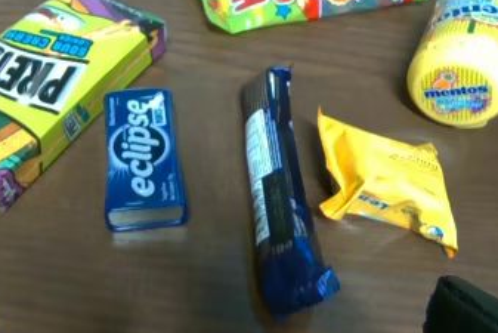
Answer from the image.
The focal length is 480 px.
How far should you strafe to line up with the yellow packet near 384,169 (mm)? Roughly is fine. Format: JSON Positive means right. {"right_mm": 86}
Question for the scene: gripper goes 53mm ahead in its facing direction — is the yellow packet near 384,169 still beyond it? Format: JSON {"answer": true}
